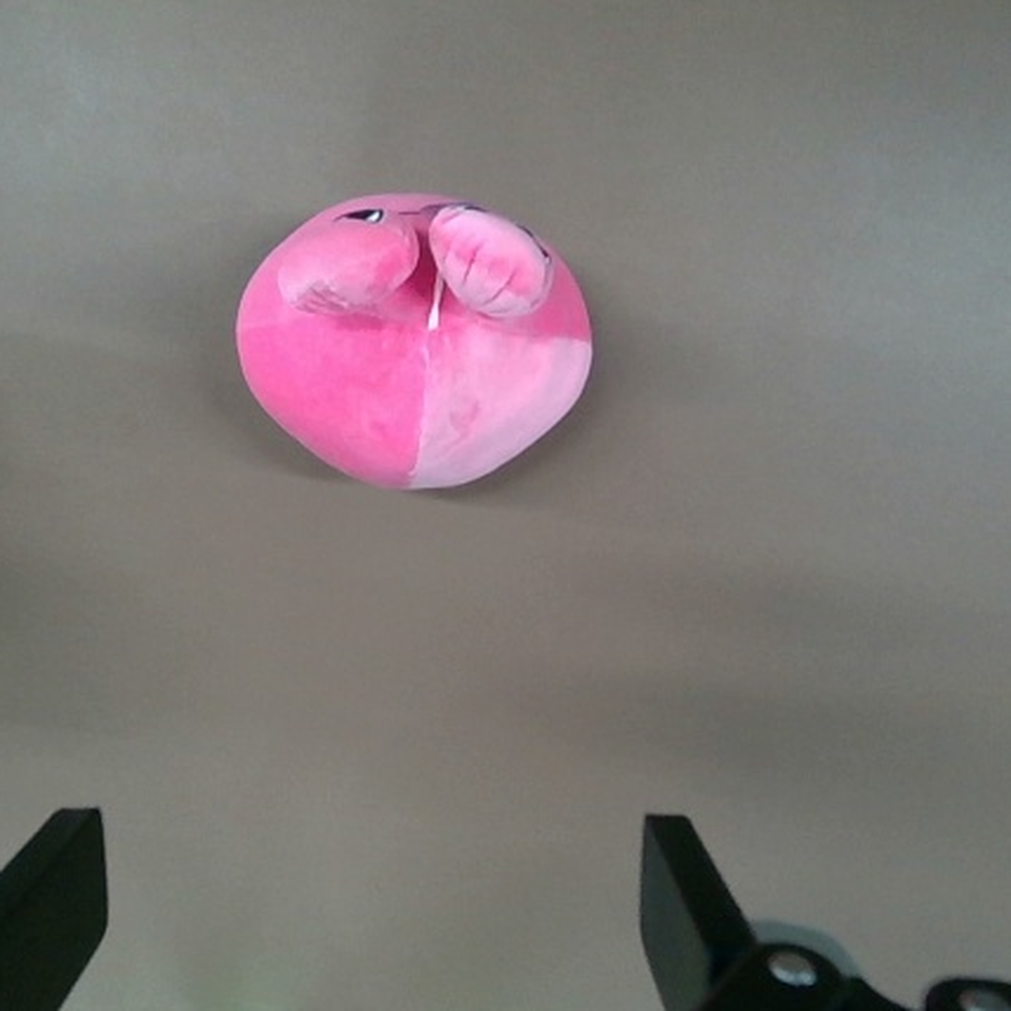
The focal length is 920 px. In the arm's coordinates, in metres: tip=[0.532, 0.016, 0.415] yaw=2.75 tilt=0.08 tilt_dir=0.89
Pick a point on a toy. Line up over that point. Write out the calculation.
Toy: pixel (415, 335)
Going straight down, the gripper lands at: (434, 474)
Error right in the picture ≈ -0.004 m
Error up in the picture ≈ 0.087 m
Picture right, in the arm's axes = (cos(yaw), sin(yaw)) = (cos(2.75), sin(2.75)) = (-0.924, 0.382)
Picture up, in the arm's axes = (-sin(yaw), cos(yaw)) = (-0.382, -0.924)
Move = error right × picture right + error up × picture up = -0.004 × (-0.924, 0.382) + 0.087 × (-0.382, -0.924) = (-0.030, -0.082) m
New position = tip + move = (0.532, 0.016) + (-0.030, -0.082) = (0.502, -0.066) m
Distance to move = √((-0.030)² + (-0.082)²) = 0.087 m
Lined up before moving (within 0.02 m)? 0.087 ≥ 0.02, so no
